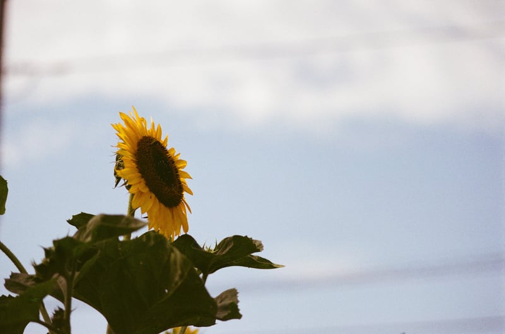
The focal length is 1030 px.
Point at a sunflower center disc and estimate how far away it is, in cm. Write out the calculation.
Position in the image: (159, 171)
Opposite edges: (142, 137), (175, 206)
Apparent size = √((175 - 142)² + (206 - 137)²) = 76 px
Physical size ≈ 11.9 cm
Depth = focal length · physical size / apparent size = 1030 · 11.9 / 76 = 161.3 cm
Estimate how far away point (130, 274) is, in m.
1.113
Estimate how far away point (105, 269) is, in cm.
112.6
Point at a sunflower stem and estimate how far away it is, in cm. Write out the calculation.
Position in the image: (130, 214)
Opposite edges: (127, 239), (132, 193)
Apparent size = √((132 - 127)² + (239 - 193)²) = 46 px
Physical size ≈ 6.7 cm
Depth = focal length · physical size / apparent size = 1030 · 6.7 / 46 = 150.0 cm
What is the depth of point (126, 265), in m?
1.110
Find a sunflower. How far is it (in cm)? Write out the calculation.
Position in the image: (152, 174)
Opposite edges: (124, 113), (178, 234)
Apparent size = √((178 - 124)² + (234 - 113)²) = 133 px
Physical size ≈ 20.5 cm
Depth = focal length · physical size / apparent size = 1030 · 20.5 / 133 = 158.8 cm
